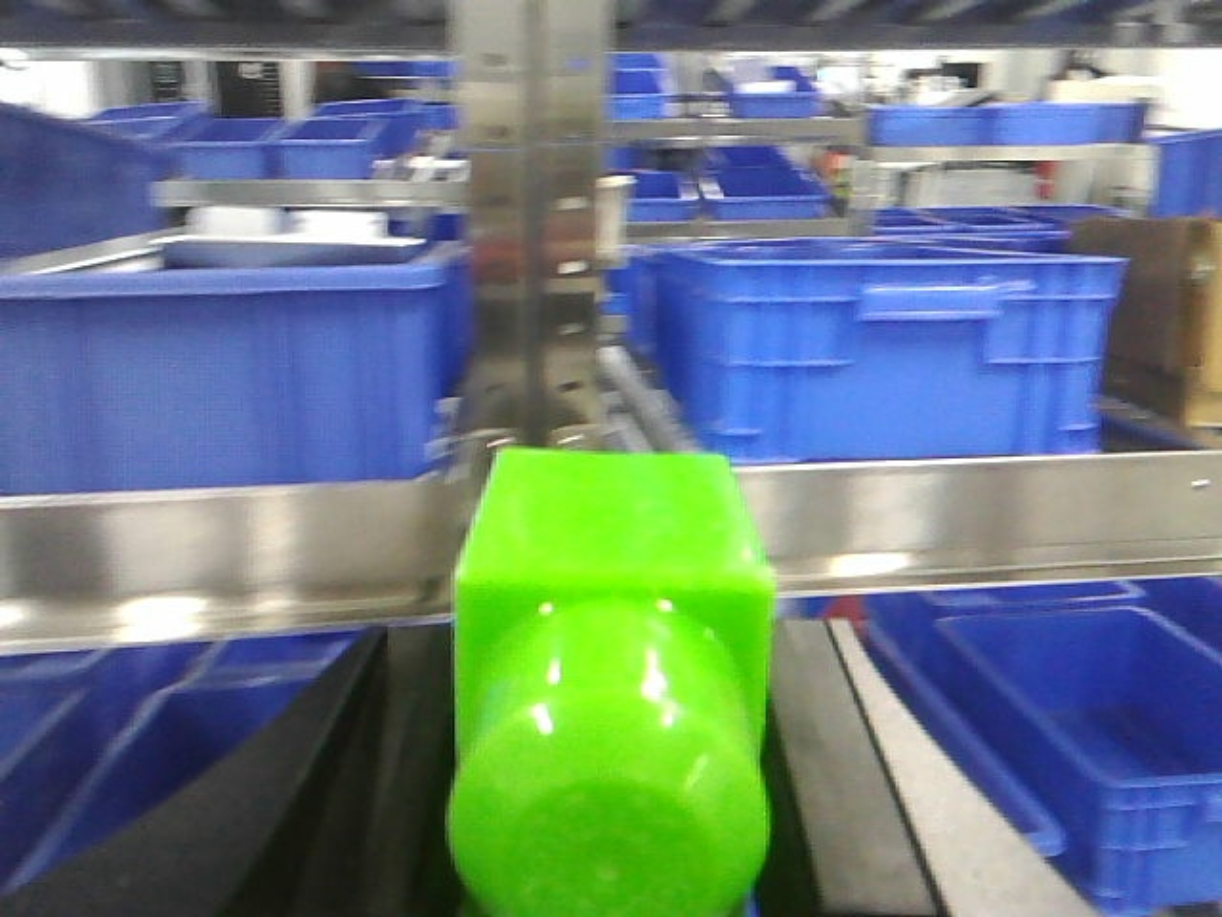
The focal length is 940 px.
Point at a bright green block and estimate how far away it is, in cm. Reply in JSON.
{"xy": [613, 591], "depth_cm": 9.0}
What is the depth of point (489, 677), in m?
0.088
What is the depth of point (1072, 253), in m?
1.028
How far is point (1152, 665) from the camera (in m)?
1.492
